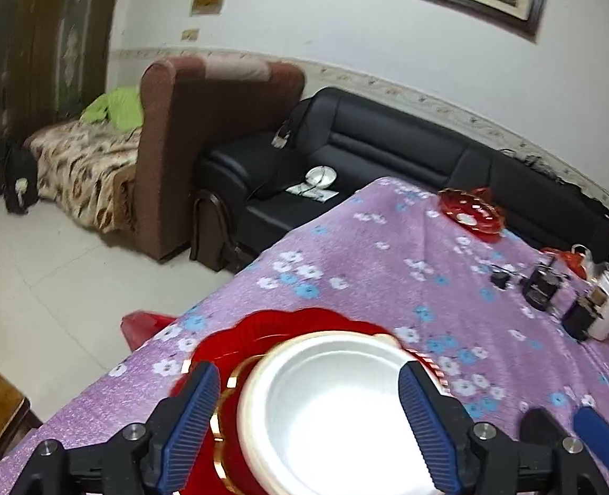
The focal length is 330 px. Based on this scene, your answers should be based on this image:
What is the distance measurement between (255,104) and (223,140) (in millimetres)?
243

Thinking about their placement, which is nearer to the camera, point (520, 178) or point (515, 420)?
point (515, 420)

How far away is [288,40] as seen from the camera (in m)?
1.705

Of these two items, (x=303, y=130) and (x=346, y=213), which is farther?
(x=303, y=130)

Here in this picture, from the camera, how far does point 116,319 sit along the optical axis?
112.6 cm

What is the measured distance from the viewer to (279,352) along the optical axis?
205mm

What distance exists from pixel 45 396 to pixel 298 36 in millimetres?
2172

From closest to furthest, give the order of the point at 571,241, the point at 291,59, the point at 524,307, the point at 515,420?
the point at 515,420 → the point at 524,307 → the point at 571,241 → the point at 291,59

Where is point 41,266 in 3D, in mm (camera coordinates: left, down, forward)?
(1320, 57, 1237)

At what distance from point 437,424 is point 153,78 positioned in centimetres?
128.9

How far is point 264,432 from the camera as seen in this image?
0.154 metres

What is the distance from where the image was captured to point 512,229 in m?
1.305

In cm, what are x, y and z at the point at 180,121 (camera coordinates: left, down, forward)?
(46.9, -48.7, 110.8)

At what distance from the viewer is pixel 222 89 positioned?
3.936 ft

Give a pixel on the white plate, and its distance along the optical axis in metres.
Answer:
(341, 425), 0.184 metres

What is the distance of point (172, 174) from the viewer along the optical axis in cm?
122.5

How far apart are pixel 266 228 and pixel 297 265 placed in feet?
2.936

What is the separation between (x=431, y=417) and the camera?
0.080 metres
